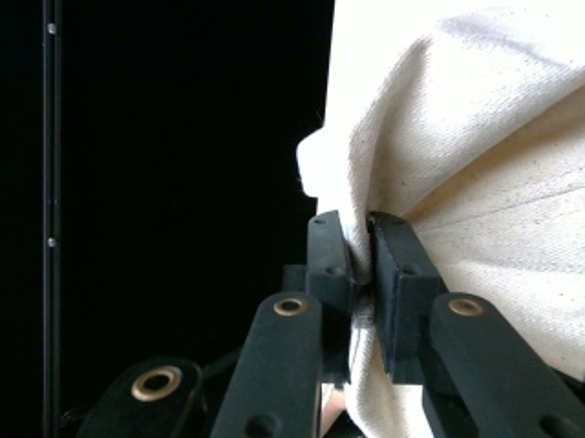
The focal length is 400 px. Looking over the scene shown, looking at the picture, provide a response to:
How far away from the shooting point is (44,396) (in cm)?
113.8

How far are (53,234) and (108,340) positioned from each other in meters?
0.337

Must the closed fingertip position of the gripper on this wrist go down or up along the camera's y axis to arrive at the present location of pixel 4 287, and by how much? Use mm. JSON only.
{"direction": "down", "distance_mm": 166}

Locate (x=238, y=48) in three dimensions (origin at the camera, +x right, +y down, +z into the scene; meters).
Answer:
(-0.146, -0.472, 1.106)

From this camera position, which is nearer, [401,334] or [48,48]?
[401,334]

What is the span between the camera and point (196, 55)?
42.48 inches

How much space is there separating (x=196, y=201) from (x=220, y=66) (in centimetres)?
38.1

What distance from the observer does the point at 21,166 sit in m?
1.001

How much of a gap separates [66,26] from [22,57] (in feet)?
0.399

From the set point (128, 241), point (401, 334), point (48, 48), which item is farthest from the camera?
point (128, 241)

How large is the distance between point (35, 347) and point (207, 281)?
1.540 ft

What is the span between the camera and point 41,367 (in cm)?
112.1

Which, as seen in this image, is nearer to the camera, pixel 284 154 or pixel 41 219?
pixel 41 219

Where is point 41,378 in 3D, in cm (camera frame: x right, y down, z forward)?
(-68.1, 43.6, 112.7)

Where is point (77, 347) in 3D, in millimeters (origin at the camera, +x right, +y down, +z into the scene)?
(-592, 358, 1141)

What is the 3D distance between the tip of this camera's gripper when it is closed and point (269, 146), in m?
1.113

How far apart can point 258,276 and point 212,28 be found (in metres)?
0.732

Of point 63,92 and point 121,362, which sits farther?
point 121,362

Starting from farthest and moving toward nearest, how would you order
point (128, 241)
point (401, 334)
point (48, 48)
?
point (128, 241), point (48, 48), point (401, 334)

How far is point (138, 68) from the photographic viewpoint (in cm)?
104.0

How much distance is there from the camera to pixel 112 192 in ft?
3.551

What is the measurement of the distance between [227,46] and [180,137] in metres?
0.281

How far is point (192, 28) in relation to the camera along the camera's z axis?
106.3 centimetres

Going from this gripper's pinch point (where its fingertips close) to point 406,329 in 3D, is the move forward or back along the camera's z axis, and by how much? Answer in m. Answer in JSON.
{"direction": "back", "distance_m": 0.033}

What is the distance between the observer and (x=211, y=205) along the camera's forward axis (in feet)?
3.864

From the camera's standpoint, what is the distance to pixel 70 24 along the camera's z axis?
0.974 m

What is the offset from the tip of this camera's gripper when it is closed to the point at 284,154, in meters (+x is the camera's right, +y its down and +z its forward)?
(-0.039, -0.204, 1.104)
